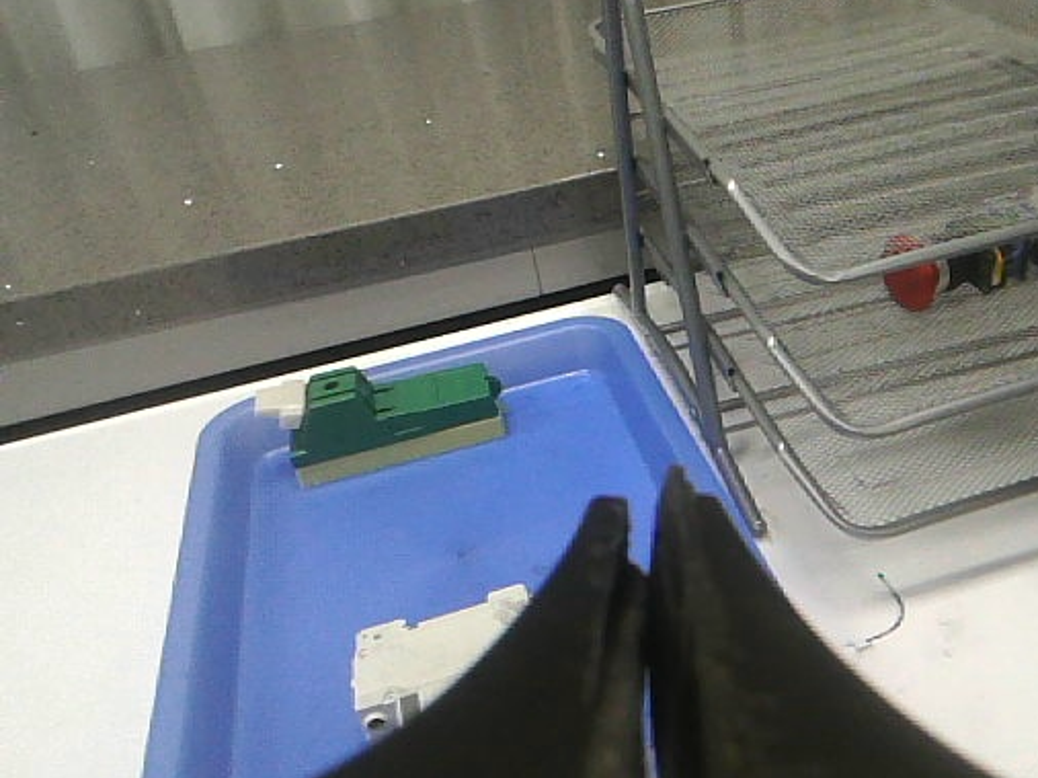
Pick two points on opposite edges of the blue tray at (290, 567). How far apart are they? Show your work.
True size ≈ 30.5 cm
Edge pixels: (159, 680), (636, 346)
Apparent size = √((636 − 159)² + (680 − 346)²) = 582 px
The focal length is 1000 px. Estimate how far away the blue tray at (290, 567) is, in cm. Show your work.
Distance from the camera = focal length × true size / apparent size = 1000 × 30.5 / 582 = 52.4 cm
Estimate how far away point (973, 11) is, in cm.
67.0
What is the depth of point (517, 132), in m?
0.794
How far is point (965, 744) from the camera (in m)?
0.392
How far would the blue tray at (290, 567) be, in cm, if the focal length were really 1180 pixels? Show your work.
Distance from the camera = focal length × true size / apparent size = 1180 × 30.5 / 582 = 61.8 cm
